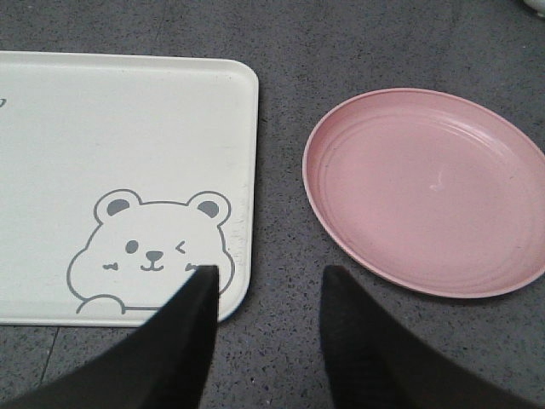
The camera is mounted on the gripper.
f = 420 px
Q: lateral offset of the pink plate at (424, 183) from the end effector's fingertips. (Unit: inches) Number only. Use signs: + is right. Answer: +5.1
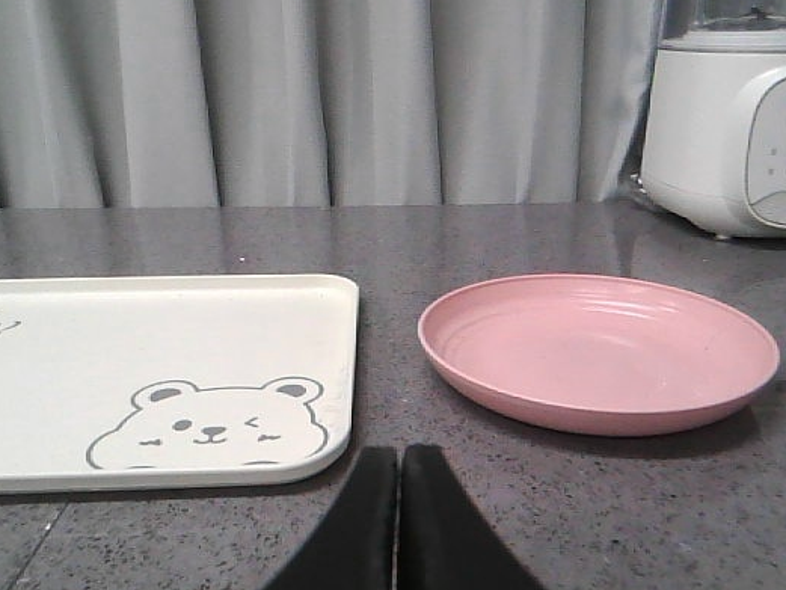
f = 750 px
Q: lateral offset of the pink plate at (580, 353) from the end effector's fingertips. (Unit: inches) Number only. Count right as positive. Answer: +4.4
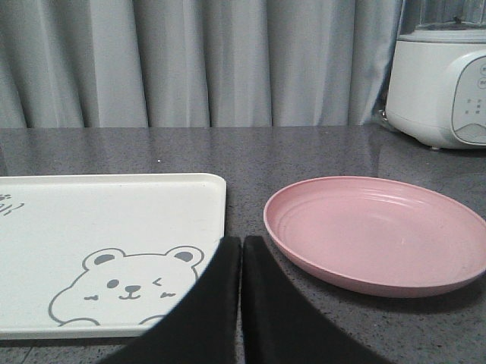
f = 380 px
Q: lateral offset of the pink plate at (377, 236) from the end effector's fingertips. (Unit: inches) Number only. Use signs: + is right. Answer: +5.1
